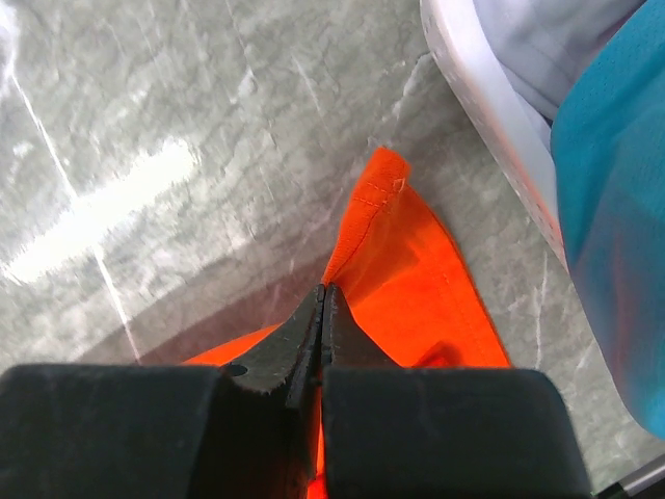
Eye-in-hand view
Distance of the orange cloth near x=404, y=260 from the lens? Reply in plain English.
=> I'd say 22.1 centimeters.
Say the depth of the point at x=600, y=96. Reply in plain English.
=> That's 11.1 centimeters.
From the camera, how far is the point at x=37, y=349? Reply in plain English.
=> It's 21.2 centimeters away.
The point at x=600, y=96 is how far from the orange cloth near x=404, y=260? Reply in plain English.
=> They're about 12.6 centimeters apart.
How far from the camera would you say the point at x=536, y=31 is? Reply in plain English.
=> 14.9 centimeters from the camera.
Find the depth of the point at x=272, y=296. Reply in plain English.
=> The depth is 22.0 centimeters.
How far from the point at x=185, y=124 is the point at x=511, y=218? Reply in plain English.
=> Close to 17.5 centimeters.
What's the camera depth reading for the point at x=185, y=124? Reply in plain English.
=> Estimated at 19.0 centimeters.
